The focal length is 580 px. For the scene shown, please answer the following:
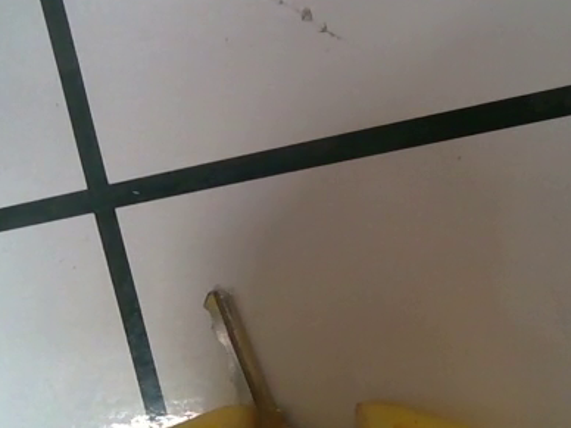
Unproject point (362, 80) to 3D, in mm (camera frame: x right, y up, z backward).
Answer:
(11, 19, -83)

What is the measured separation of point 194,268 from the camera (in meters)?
0.094

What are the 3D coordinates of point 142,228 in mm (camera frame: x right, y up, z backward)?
(-23, -2, -95)

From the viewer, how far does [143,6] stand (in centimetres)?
8.9

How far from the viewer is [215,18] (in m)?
0.086

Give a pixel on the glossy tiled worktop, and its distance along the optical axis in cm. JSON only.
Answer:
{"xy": [483, 230], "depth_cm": 8.3}

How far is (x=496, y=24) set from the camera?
7.8cm

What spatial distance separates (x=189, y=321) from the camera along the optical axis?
0.095 m

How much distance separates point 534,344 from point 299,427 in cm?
3.9

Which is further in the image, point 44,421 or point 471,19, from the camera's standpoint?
point 44,421

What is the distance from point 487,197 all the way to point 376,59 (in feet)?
0.083

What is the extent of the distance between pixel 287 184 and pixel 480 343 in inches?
1.46

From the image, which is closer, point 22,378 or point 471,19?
point 471,19

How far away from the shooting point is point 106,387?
0.101 meters

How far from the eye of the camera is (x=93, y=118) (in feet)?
0.307

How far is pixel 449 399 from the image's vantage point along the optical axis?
0.088m

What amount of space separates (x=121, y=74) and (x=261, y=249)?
3.5cm
